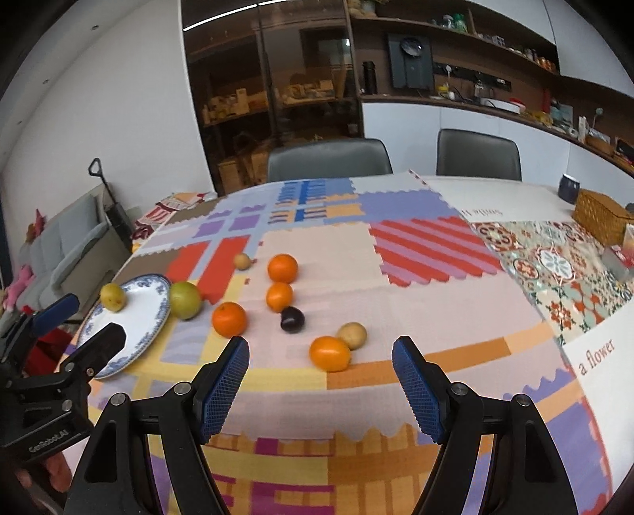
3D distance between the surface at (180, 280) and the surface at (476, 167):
37.1 in.
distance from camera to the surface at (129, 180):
54.4 in.
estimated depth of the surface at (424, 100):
33.3 in.
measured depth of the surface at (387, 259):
13.1 in.
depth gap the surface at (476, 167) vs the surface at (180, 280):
13.2 in.
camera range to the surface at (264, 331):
10.2 in.
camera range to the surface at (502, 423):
2.1 in.
